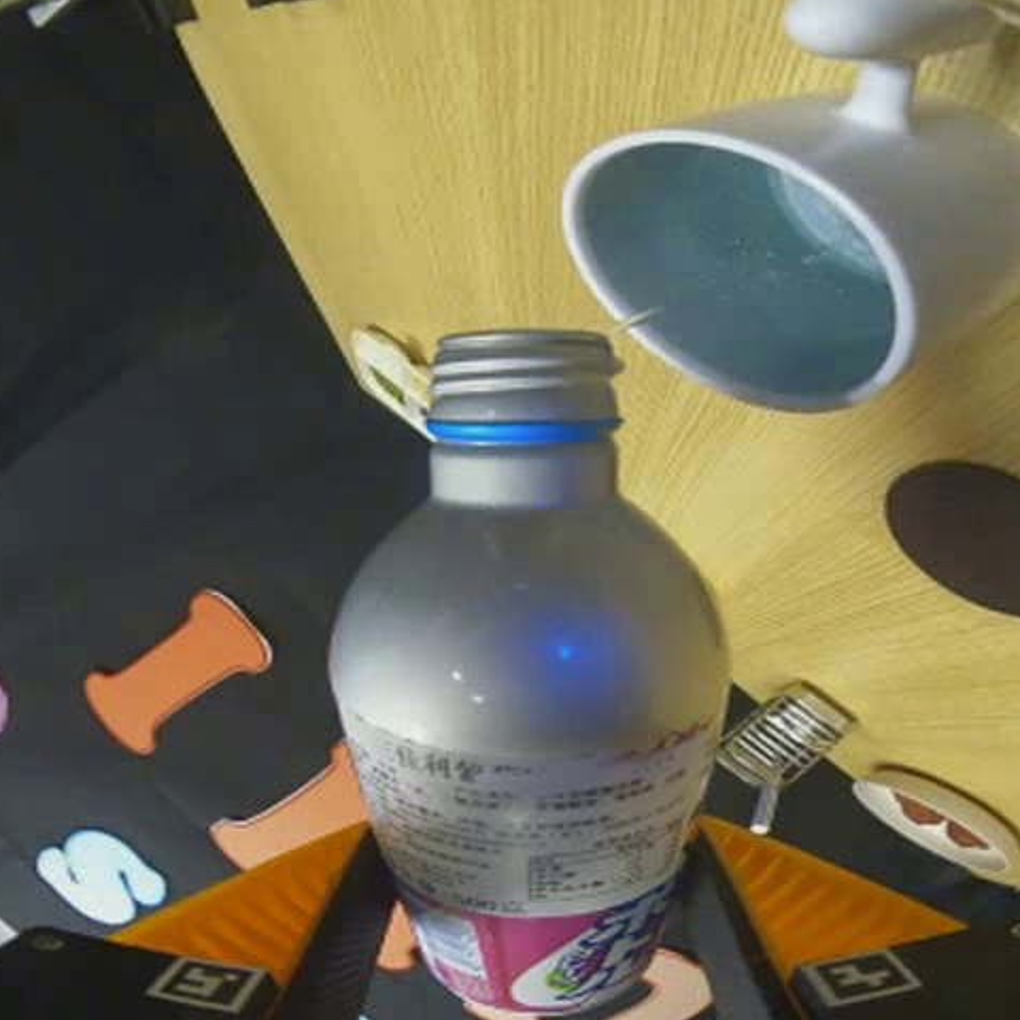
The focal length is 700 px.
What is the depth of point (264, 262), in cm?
75.4
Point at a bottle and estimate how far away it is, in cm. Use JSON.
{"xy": [528, 621], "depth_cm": 9.0}
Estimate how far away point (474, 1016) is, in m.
0.68
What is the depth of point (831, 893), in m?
0.10
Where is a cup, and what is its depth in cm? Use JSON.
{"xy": [906, 202], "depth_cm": 6.3}
